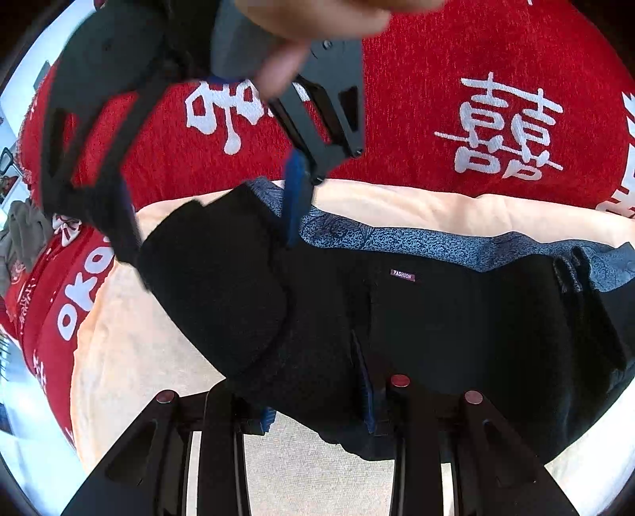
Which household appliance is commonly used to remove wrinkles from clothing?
An iron.

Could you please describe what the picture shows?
The picture shows black grippers over a dark garment with a patterned blue band, which lies on a pale peach cloth beside red fabric with white characters, while a hand is visible at the top.

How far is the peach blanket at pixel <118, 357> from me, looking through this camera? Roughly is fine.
It's roughly 20 centimeters from the lens.

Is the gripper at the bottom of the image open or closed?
It is open.

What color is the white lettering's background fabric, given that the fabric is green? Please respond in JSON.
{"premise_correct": false, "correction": "The fabric behind the white lettering is red, not green.", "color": "red"}

